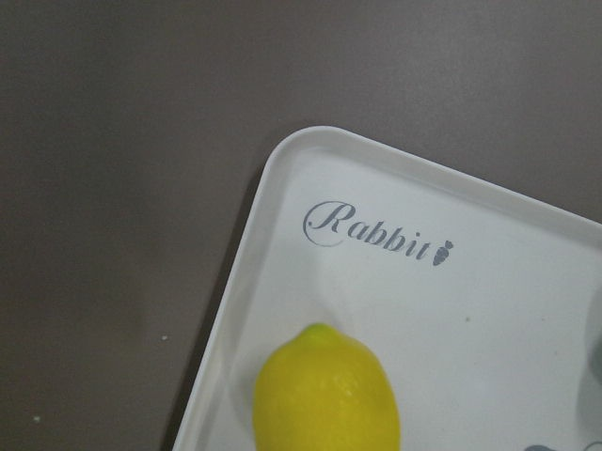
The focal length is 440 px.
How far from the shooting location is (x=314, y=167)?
0.245 meters

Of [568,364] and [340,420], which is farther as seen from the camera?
[568,364]

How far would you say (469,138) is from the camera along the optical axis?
26.5 centimetres

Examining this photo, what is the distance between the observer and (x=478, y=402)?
246 millimetres

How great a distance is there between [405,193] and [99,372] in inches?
7.41

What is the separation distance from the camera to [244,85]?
0.245 m

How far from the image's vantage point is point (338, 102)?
0.253 m

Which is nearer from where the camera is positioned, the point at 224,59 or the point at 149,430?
the point at 149,430

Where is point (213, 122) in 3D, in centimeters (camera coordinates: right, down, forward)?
(-4.8, -5.8, 24.0)

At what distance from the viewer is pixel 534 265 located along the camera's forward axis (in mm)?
261

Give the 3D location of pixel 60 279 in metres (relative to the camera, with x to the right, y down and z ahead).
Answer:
(-0.120, 0.026, 0.218)

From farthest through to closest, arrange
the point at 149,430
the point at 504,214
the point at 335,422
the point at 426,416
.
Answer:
the point at 504,214 > the point at 426,416 > the point at 149,430 > the point at 335,422

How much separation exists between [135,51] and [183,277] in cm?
12.5

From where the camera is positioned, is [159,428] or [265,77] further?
[265,77]

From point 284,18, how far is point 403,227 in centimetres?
13.9

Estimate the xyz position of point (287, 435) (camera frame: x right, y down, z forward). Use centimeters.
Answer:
(-0.6, 8.1, 17.1)

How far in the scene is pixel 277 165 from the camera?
236mm

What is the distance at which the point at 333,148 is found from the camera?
24.5 cm

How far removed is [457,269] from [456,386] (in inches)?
2.58

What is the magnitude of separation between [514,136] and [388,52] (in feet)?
0.308

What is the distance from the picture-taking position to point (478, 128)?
0.875ft

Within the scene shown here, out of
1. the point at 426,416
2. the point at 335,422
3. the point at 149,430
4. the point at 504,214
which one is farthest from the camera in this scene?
the point at 504,214
